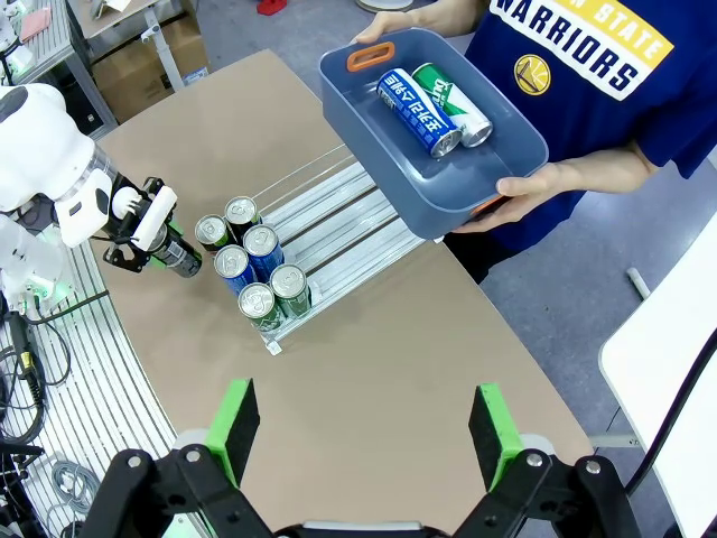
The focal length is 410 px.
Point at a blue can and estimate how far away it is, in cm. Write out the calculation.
Position in the image: (262, 246)
Opposite edges: (250, 258), (280, 247)
Apparent size = sqrt((280 - 250)^2 + (258 - 247)^2) = 32 px
Actual size: about 4.8 cm
Depth = focal length * actual size / apparent size = 410 * 4.8 / 32 = 61.5 cm
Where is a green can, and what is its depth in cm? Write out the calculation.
Position in the image: (287, 280)
Opposite edges: (277, 297), (306, 282)
Apparent size = sqrt((306 - 277)^2 + (297 - 282)^2) = 33 px
Actual size: about 4.6 cm
Depth = focal length * actual size / apparent size = 410 * 4.6 / 33 = 57.2 cm
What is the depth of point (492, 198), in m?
0.47
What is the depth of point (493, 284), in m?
1.69
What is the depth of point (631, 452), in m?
1.45
